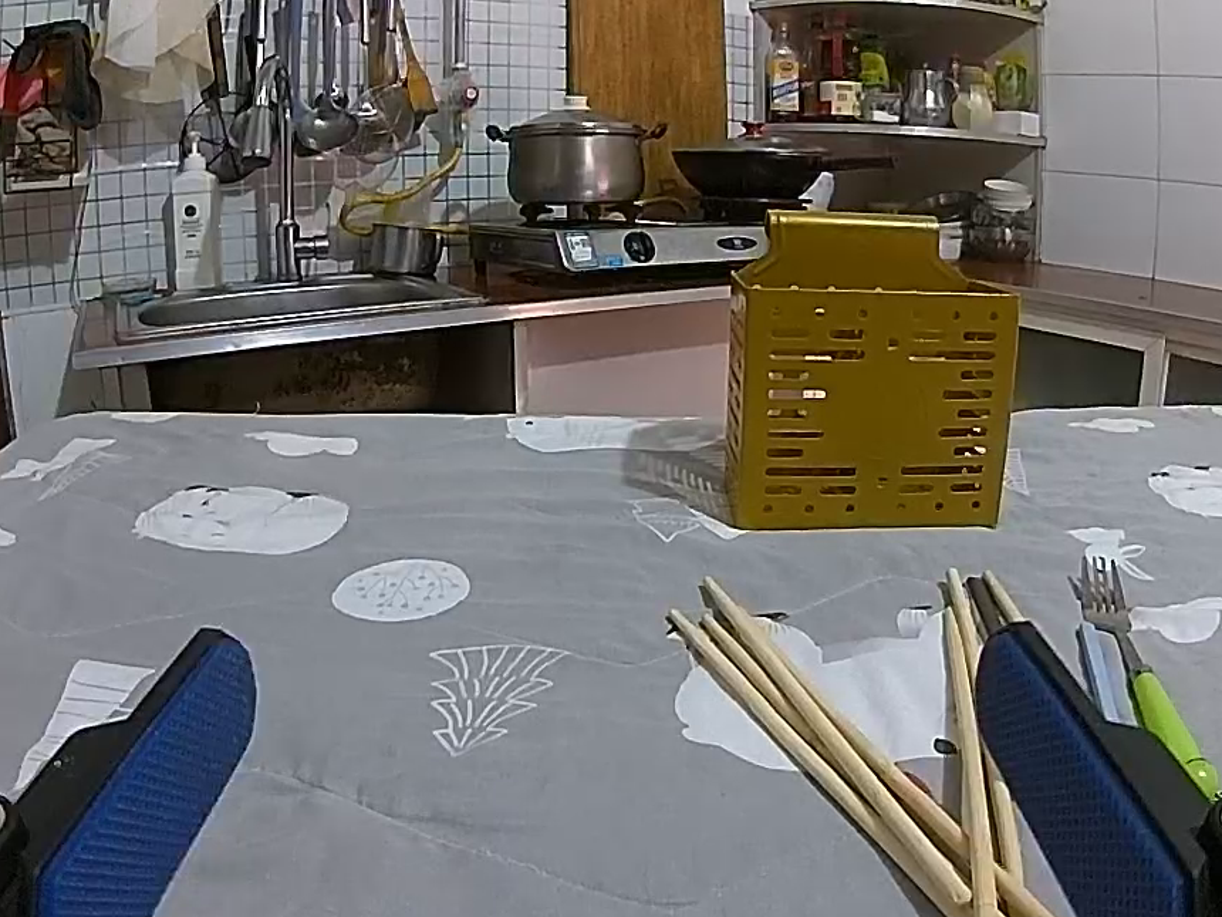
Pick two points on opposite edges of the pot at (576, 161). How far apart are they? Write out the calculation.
Physical size: about 24.4 cm
Edges: (507, 161), (646, 148)
Apparent size = sqrt((646 - 507)^2 + (161 - 148)^2) = 140 px
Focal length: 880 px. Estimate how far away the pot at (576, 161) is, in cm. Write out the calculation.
Depth = focal length * physical size / apparent size = 880 * 24.4 / 140 = 153.4 cm
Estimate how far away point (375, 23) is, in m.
1.543
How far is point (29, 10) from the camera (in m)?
1.214
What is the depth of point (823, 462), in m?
0.453
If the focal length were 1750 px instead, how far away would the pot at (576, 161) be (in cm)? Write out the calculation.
Depth = focal length * physical size / apparent size = 1750 * 24.4 / 140 = 305.0 cm
